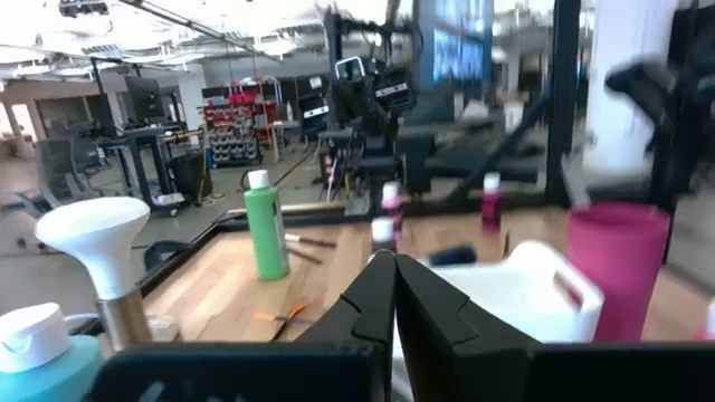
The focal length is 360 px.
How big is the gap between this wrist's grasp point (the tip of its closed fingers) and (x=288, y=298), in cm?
31.3

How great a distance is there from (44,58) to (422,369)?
15.090 feet

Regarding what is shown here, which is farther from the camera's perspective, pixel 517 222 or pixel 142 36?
pixel 142 36

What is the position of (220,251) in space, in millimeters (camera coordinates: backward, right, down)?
(-515, -200, 68)

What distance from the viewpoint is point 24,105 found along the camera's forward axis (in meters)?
3.205

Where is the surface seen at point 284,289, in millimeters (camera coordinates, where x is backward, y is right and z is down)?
(-414, -87, 98)

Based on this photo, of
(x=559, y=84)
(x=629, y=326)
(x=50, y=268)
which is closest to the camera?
(x=629, y=326)

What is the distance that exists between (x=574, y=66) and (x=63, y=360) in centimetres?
79.4

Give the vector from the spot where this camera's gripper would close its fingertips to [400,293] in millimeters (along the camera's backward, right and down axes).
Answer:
(19, 0, 3)

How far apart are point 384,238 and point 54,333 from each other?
0.287m

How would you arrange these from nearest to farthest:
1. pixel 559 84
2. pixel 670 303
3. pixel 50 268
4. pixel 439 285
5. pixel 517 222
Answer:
pixel 439 285 < pixel 670 303 < pixel 517 222 < pixel 559 84 < pixel 50 268

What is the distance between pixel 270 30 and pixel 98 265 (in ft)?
11.390

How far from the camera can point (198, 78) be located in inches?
138.24

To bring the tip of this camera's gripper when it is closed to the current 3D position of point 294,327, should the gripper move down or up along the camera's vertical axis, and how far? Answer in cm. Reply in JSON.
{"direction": "down", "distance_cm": 10.1}

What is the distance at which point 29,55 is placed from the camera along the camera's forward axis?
10.783ft

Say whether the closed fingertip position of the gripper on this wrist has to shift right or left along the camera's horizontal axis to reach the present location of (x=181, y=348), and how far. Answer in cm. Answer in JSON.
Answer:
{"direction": "left", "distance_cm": 2.8}

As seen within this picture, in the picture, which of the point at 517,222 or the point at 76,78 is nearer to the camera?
the point at 517,222

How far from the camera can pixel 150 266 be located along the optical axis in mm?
490

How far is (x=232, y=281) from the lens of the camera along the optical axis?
1.433ft

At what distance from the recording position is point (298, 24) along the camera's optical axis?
10.841 feet

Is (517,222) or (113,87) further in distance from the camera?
(113,87)

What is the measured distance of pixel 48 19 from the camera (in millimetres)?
3227

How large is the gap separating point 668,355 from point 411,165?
0.726 meters

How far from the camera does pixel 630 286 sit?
330mm

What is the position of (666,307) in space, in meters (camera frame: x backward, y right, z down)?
(-0.345, 0.294, 0.100)

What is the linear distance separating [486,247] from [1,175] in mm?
4309

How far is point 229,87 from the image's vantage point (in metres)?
3.433
